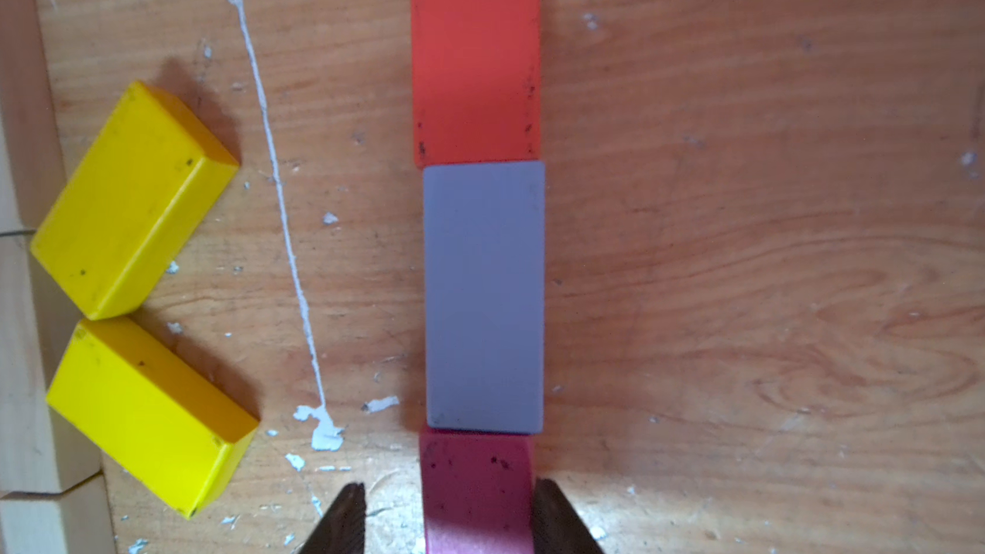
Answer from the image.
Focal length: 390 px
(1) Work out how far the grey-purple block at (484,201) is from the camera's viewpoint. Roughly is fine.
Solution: 4 inches
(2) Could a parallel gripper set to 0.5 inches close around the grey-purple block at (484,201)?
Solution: no
